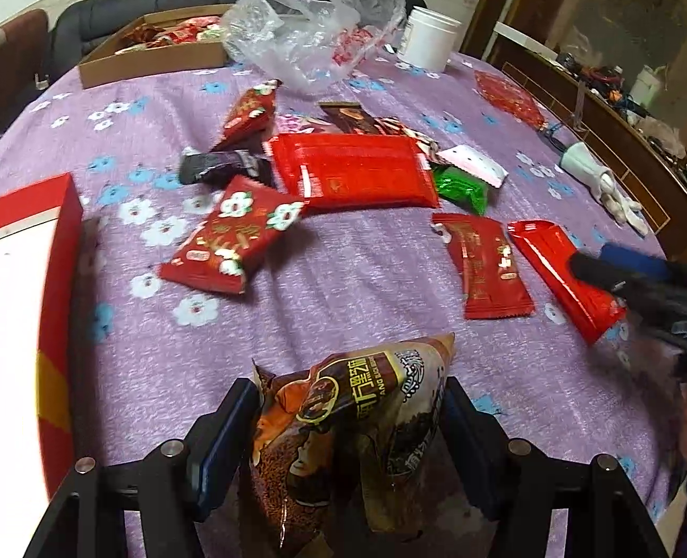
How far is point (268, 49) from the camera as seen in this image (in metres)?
0.234

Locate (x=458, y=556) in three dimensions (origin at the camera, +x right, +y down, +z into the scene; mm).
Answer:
(49, 115, 93)

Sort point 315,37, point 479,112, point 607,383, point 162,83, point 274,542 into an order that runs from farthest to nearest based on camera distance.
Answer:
point 479,112, point 315,37, point 162,83, point 607,383, point 274,542

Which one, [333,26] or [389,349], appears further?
[333,26]

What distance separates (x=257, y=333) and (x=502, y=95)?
1.721 feet

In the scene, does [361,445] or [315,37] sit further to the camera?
[315,37]

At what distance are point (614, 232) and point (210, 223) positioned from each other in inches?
16.77

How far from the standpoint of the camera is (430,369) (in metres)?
0.094

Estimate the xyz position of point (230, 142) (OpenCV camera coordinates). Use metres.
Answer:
(-0.077, -0.095, 0.201)

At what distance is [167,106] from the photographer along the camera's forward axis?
9.12 inches

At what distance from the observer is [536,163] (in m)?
0.326

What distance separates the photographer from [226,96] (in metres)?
0.261

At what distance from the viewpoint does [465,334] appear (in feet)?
0.533

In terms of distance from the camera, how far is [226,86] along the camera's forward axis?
0.272 meters

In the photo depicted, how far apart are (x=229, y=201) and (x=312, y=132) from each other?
0.262ft

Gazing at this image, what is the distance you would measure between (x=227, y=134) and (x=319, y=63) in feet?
0.517

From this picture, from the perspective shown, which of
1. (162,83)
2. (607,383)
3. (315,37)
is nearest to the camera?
(607,383)

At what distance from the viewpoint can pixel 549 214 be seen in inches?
10.20

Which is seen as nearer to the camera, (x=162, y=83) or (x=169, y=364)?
(x=169, y=364)

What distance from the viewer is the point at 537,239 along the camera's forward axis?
21.2 centimetres

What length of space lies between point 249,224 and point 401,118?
0.721 feet

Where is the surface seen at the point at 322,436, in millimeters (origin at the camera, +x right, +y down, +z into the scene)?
(-6, 42, 80)

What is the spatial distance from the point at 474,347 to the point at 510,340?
0.028 metres
